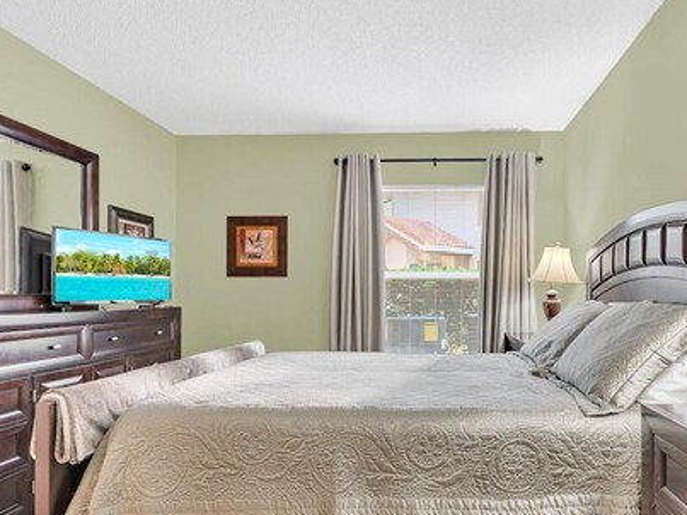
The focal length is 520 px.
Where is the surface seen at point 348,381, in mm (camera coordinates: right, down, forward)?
(30, 522, 2162)

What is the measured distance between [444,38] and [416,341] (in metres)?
2.67

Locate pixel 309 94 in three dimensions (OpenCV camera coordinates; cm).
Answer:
(-22, -117, 388)

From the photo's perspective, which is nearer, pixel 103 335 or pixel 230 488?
pixel 230 488

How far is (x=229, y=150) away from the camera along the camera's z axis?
5.02 m

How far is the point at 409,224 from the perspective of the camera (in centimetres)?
475

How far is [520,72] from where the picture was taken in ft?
10.7

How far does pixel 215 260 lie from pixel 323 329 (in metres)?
1.19

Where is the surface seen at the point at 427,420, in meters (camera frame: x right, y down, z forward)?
(0.26, 0.51, 1.55)

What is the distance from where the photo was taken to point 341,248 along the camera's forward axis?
15.1 feet

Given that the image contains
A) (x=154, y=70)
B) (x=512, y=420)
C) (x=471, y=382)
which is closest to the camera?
(x=512, y=420)

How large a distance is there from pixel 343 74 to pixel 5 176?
1.99 meters

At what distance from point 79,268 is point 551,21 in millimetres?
3019

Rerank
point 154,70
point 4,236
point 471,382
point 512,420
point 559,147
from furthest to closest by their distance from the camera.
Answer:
point 559,147, point 154,70, point 4,236, point 471,382, point 512,420

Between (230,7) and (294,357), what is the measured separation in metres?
1.84

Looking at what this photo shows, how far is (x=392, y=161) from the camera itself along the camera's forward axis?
15.2 feet

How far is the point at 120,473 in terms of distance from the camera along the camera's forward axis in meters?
1.62

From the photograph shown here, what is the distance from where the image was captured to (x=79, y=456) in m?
1.62

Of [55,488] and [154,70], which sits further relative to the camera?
[154,70]

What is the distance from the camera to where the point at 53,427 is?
162 cm

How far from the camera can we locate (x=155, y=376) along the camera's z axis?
2024 mm

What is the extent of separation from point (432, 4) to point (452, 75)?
0.83 meters

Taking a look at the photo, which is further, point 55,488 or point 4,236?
point 4,236
